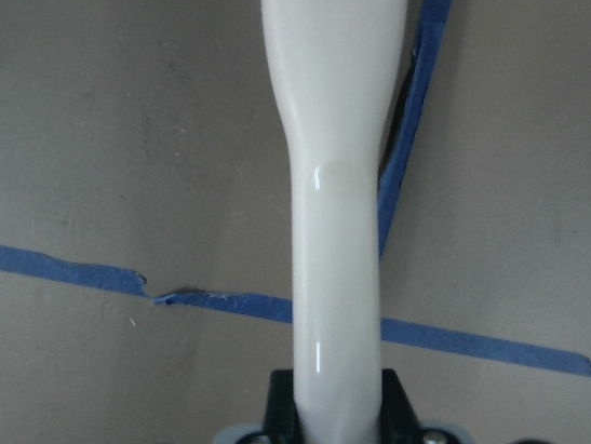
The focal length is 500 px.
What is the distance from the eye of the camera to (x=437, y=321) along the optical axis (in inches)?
8.09

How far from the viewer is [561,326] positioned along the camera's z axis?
209 mm

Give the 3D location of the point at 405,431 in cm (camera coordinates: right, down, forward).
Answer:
(2.7, 5.1, 12.1)

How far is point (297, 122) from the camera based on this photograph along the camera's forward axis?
131 mm

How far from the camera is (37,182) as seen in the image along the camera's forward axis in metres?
0.183

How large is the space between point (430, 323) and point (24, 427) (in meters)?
0.173

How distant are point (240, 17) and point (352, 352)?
0.118 metres

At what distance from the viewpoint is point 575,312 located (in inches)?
8.20

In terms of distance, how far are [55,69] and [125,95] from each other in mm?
25

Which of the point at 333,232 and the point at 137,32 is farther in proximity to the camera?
the point at 137,32

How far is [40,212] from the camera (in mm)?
186

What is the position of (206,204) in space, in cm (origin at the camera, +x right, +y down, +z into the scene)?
(-3.3, -0.7, 18.8)

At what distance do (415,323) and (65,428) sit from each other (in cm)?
15.1

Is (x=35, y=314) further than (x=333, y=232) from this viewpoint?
Yes

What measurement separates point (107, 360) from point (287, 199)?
0.098 m

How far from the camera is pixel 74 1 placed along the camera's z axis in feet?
0.553

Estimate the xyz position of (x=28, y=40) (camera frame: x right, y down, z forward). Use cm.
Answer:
(-9.1, -6.2, 17.1)

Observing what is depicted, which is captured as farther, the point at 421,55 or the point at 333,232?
the point at 421,55

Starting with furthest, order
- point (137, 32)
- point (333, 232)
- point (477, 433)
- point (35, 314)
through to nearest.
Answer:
point (477, 433)
point (35, 314)
point (137, 32)
point (333, 232)

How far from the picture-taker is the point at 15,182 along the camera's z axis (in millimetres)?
182

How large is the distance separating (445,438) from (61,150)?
6.12 inches

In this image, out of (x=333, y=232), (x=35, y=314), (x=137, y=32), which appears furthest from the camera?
(x=35, y=314)

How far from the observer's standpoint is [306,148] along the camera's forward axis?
13.0cm
